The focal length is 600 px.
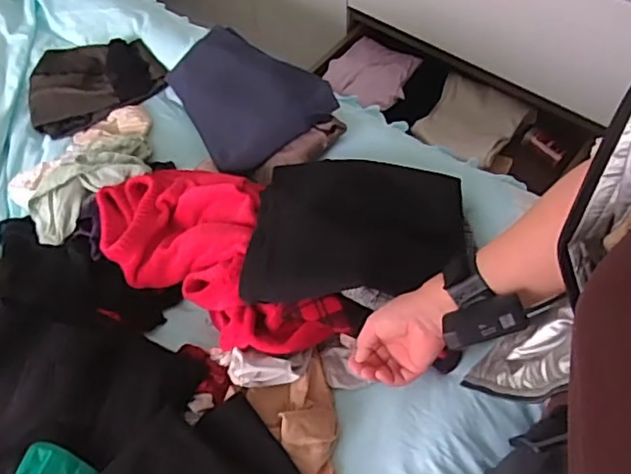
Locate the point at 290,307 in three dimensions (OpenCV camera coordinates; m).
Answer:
(-0.033, 0.092, 0.775)

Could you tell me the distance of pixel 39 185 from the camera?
3.285 feet

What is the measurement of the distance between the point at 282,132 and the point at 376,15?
2.981ft

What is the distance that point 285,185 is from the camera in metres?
0.850

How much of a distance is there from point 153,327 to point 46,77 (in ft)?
1.920

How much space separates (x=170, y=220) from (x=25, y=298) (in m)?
0.238

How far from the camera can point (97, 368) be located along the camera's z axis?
2.429ft

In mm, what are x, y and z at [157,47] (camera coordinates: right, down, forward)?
(-330, -395, 1248)

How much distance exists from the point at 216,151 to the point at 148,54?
1.189ft

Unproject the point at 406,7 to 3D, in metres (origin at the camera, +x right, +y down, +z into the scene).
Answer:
(0.250, -0.630, 1.643)

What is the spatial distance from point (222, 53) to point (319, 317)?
0.605m

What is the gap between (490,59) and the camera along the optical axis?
157.4 centimetres

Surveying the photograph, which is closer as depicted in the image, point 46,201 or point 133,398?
point 133,398

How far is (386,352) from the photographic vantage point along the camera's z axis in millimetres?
659

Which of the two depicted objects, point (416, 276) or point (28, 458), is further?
point (416, 276)

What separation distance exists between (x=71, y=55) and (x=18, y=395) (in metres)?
0.732

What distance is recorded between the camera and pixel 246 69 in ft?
3.530

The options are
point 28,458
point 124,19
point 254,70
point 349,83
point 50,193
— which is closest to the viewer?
point 28,458

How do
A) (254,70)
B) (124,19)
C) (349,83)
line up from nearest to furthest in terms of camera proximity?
(254,70) < (124,19) < (349,83)

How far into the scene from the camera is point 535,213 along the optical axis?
1.727 ft

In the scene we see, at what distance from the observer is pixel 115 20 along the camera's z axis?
1.289 meters

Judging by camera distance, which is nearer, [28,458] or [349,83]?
[28,458]

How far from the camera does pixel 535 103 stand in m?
1.650
